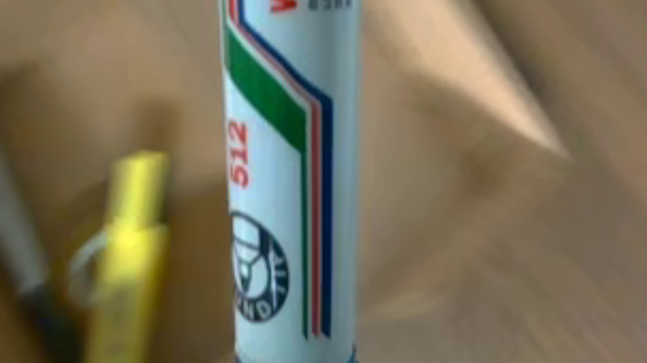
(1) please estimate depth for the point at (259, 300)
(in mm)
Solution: 77
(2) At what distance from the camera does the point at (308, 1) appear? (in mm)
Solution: 65
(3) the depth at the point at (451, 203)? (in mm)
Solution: 373
